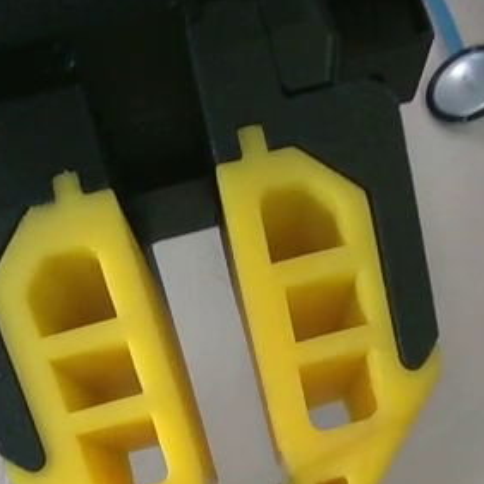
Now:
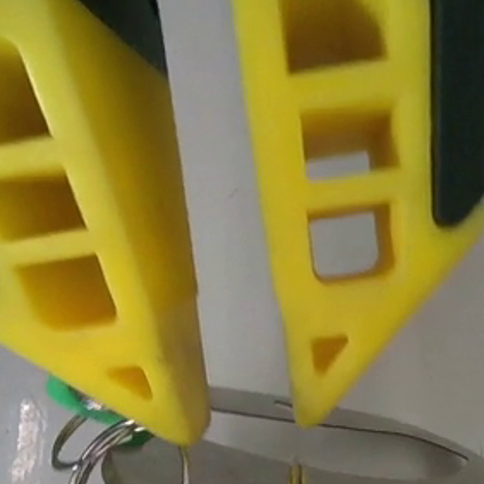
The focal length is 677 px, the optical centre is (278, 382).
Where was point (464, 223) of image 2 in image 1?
moved
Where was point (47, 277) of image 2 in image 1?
moved
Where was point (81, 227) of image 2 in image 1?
moved
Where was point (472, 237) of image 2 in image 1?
moved
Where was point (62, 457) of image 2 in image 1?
hidden
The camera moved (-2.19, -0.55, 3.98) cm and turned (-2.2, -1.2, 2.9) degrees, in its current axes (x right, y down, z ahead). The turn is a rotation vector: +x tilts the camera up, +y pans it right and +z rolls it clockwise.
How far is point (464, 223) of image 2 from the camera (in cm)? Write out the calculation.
In image 1: it moved, so can't triangulate
Depth ~ 7.8 cm
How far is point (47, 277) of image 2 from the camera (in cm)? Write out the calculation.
In image 1: it moved, so can't triangulate
Depth ~ 8.2 cm
